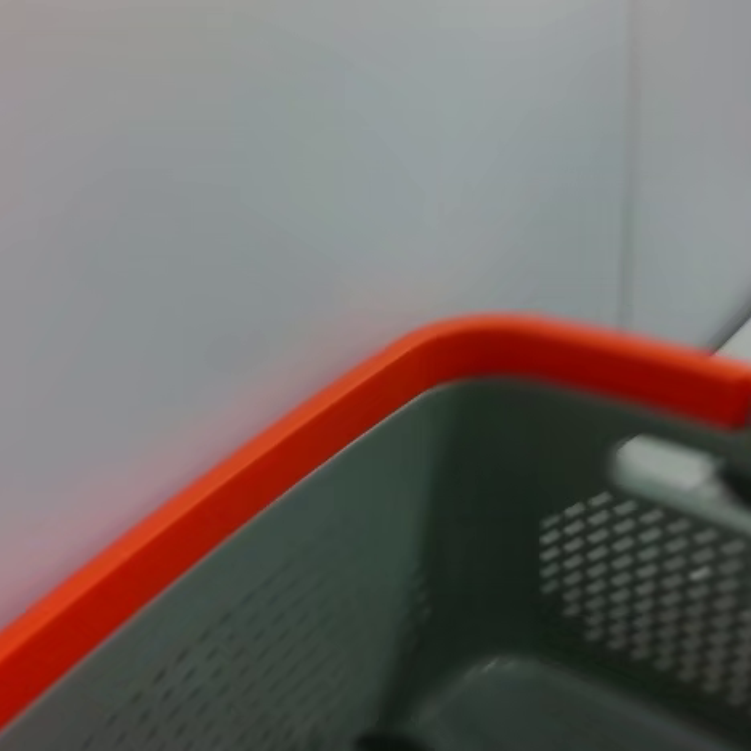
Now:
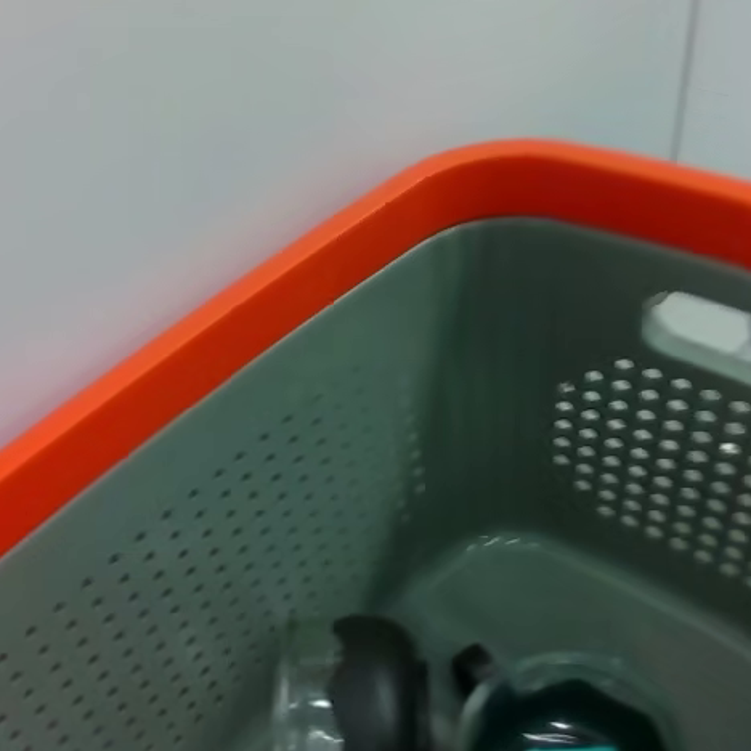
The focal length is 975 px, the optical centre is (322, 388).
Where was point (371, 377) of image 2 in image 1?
[373, 520]
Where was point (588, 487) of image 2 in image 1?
[575, 613]
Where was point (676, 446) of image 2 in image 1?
[650, 574]
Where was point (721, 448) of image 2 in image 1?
[691, 575]
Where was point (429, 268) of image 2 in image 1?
[420, 422]
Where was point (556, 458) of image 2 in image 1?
[543, 587]
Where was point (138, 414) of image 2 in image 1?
[171, 566]
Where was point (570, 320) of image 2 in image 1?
[547, 462]
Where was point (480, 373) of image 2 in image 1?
[471, 511]
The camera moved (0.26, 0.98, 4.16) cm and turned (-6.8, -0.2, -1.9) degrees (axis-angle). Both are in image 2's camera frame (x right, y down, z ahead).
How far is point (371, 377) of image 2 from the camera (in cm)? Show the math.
In image 1: (373, 520)
Lens distortion: small
Without the rotation = (373, 520) rotated by (6.8, 0.2, 1.9) degrees = (373, 405)
Disparity in y = 405 - 377 = 28 px
Pixels from centre = 405 - 388 = 17 px
Depth = (focal length * move down - pixels from centre * move ahead) / disparity = (975 * 0.98 - 17 * 4.16) / 28 = (955.5 - 70.72) / 28 = 884.78 / 28 = 31.6 cm
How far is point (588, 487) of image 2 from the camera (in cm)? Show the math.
In image 1: (575, 613)
Lens distortion: small
Without the rotation = (575, 613) rotated by (6.8, 0.2, 1.9) degrees = (568, 502)
Disparity in x = 568 - 588 = -20 px
Pixels from centre = 568 - 322 = 246 px
Depth = (focal length * move right - pixels from centre * move ahead) / disparity = (975 * 0.26 - 246 * 4.16) / (-20) = (253.5 - 1023.36) / (-20) = -769.86 / (-20) = 38.5 cm
